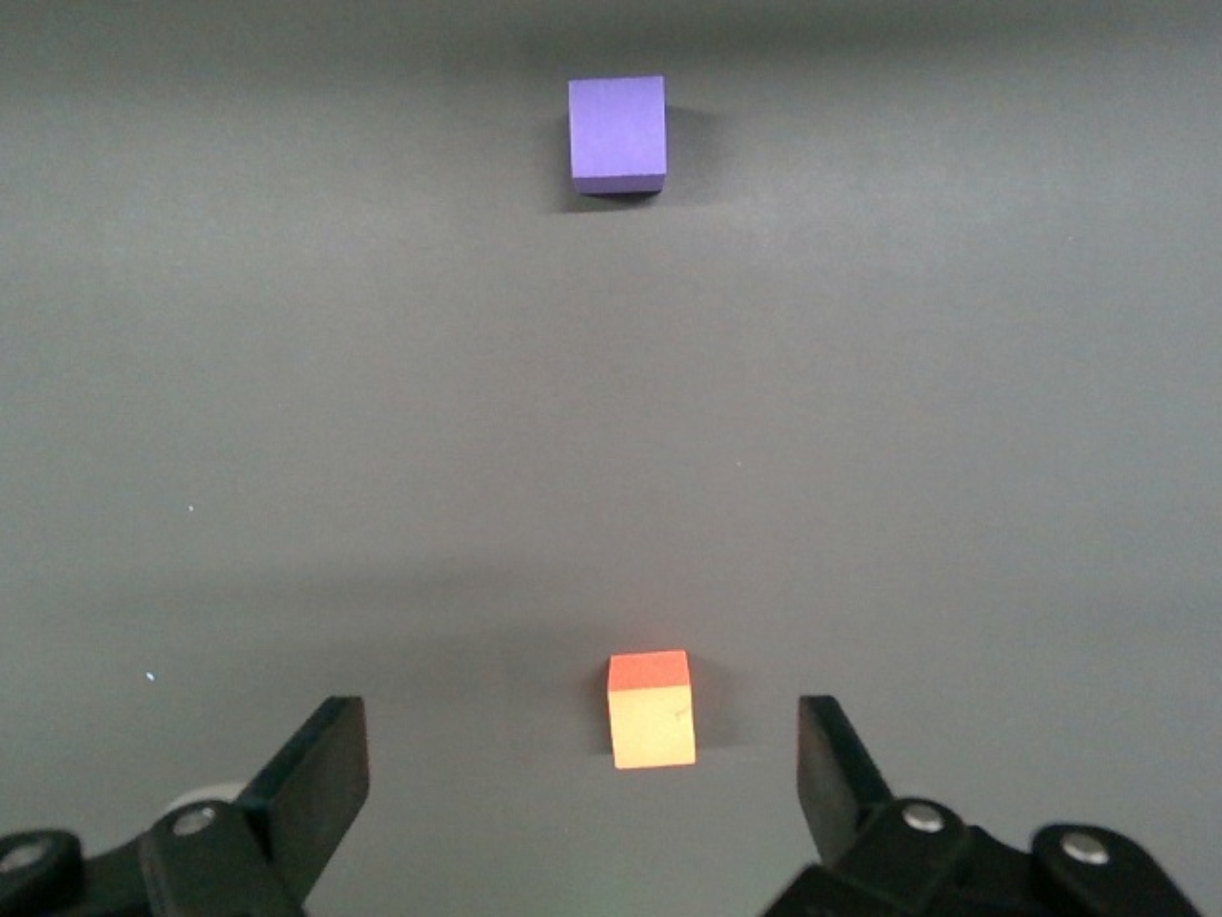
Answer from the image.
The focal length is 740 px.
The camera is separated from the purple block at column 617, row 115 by 472 millimeters.
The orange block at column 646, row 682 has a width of 61 millimeters.
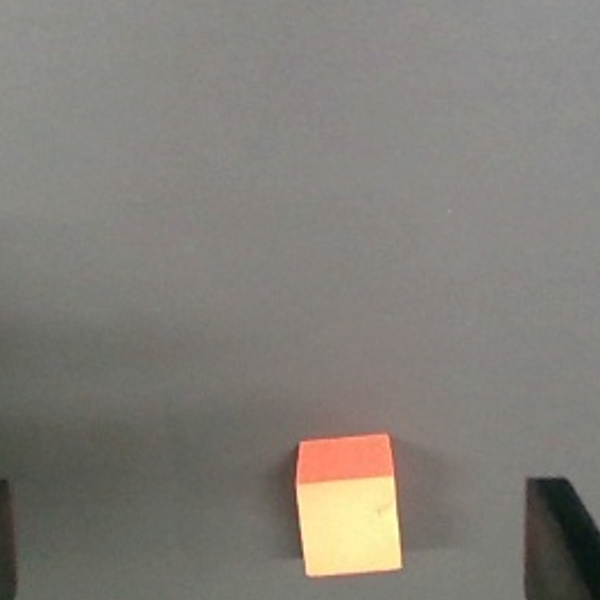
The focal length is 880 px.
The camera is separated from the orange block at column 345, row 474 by 549 millimeters.
